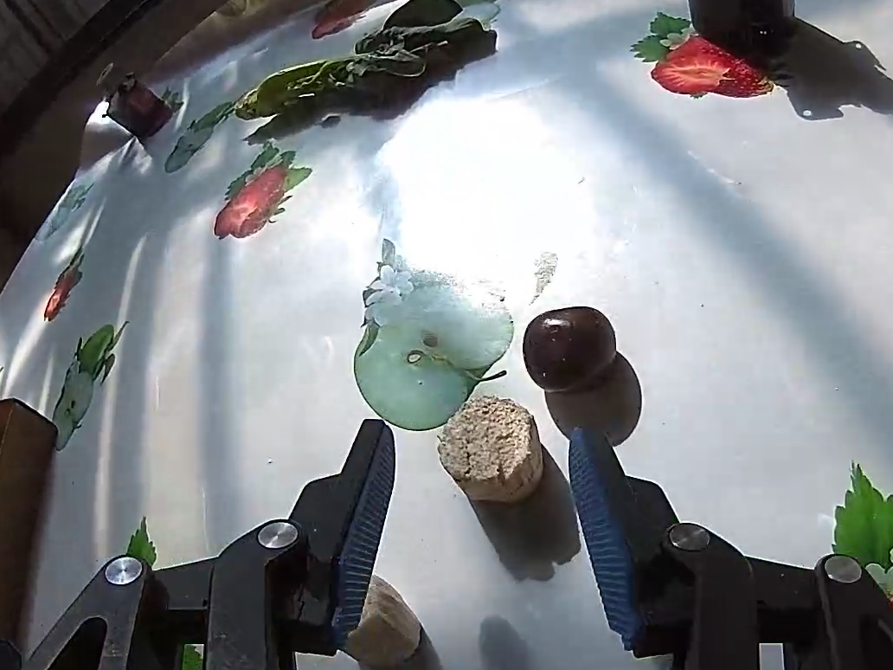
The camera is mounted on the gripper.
For moving the rough beige chunk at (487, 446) to the dark round fruit at (569, 344), state the direction in the image: up or down. -> Up.
Is the dark round fruit at (569, 344) too wide for fingers limited to a 1.1 cm opening? Return a boolean. -> True
